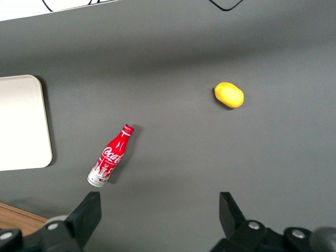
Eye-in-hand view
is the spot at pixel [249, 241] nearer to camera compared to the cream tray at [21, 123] Yes
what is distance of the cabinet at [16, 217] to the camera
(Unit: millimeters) Roughly 583 mm
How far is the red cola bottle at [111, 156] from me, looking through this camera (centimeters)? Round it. Roughly 54 cm
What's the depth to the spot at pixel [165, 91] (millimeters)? Roughly 565 mm
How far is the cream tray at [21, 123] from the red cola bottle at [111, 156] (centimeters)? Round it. Roughly 30 cm
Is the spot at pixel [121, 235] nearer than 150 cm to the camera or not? Yes
